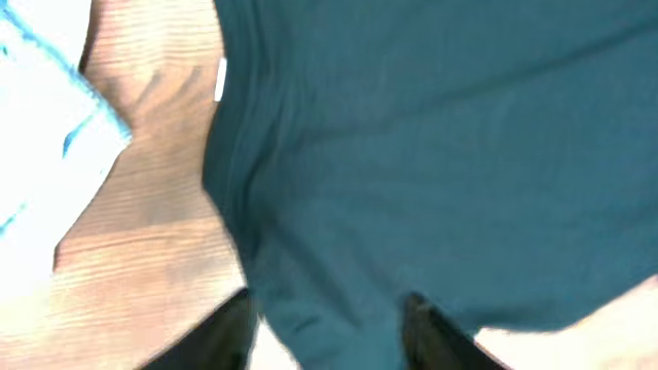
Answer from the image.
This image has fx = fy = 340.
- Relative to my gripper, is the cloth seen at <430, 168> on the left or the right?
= right
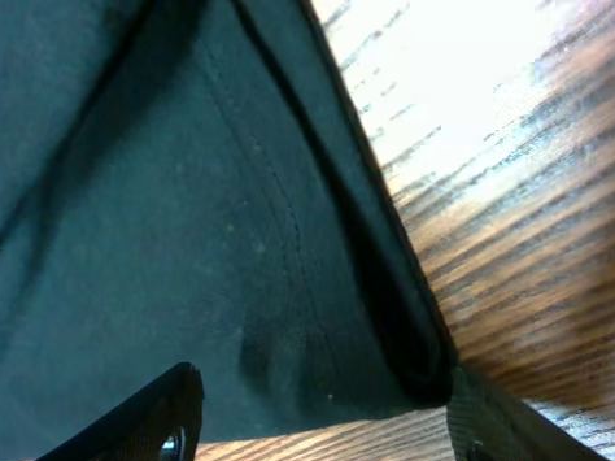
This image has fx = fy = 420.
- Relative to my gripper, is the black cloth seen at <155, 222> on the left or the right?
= left
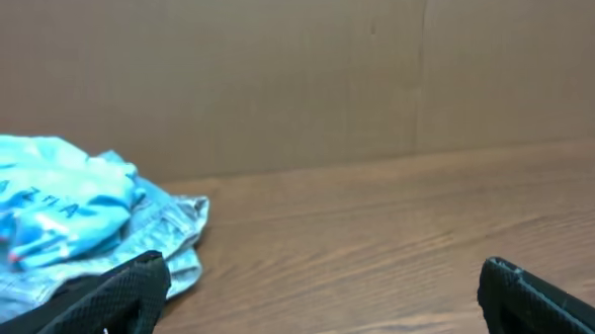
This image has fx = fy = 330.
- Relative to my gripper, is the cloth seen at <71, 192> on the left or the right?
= left
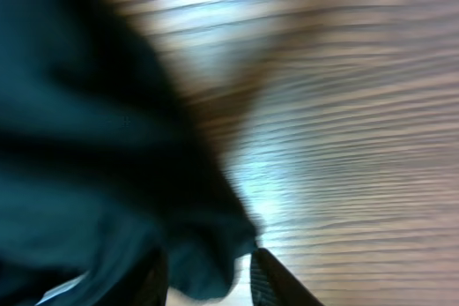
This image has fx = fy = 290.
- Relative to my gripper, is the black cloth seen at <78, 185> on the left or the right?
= left
